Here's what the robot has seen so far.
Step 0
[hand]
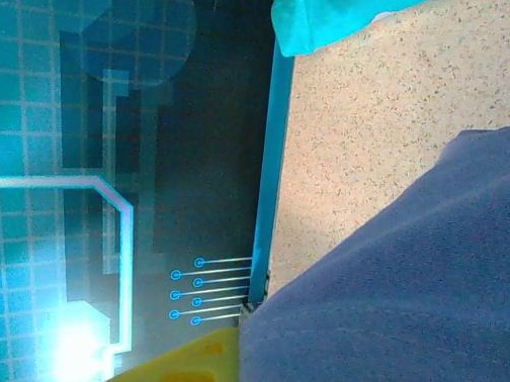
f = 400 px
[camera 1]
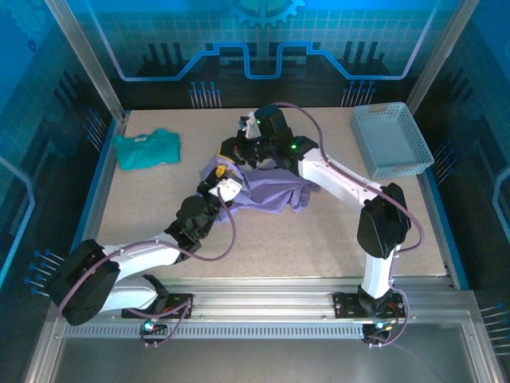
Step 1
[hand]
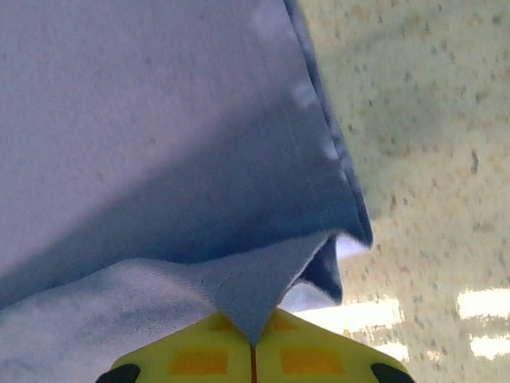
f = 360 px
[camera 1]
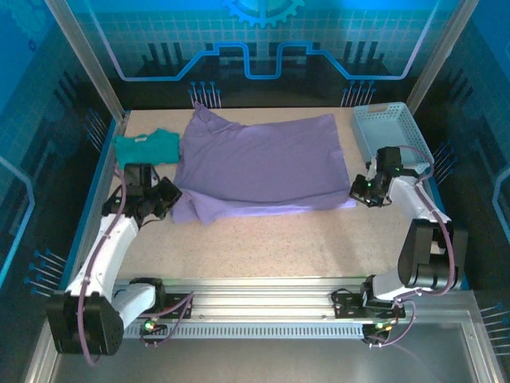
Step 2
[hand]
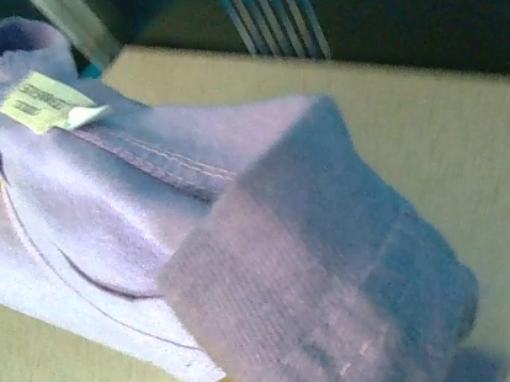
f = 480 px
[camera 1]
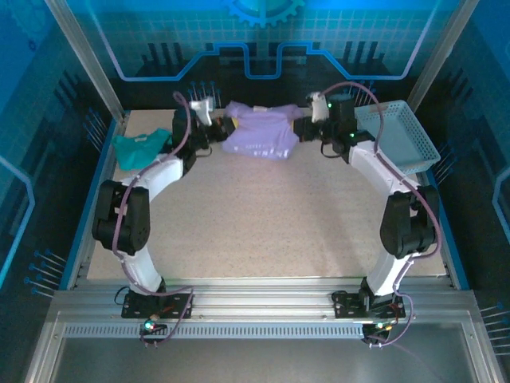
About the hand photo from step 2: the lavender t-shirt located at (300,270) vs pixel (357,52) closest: the lavender t-shirt located at (300,270)
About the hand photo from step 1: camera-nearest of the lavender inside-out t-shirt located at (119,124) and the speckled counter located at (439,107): the speckled counter
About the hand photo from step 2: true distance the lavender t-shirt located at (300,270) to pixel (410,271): 1.4 centimetres
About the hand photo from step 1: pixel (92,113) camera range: 19.2 centimetres
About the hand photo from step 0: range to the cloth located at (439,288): 7.3 centimetres
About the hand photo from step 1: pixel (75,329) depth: 17.8 centimetres
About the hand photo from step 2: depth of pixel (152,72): 67.3 centimetres
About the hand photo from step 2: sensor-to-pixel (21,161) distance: 14.2 centimetres
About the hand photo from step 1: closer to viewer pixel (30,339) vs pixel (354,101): pixel (354,101)
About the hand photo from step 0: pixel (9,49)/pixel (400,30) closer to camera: pixel (400,30)
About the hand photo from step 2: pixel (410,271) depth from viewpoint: 6.0 centimetres
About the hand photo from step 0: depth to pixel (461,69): 32.8 centimetres
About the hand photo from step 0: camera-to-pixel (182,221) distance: 61.5 centimetres
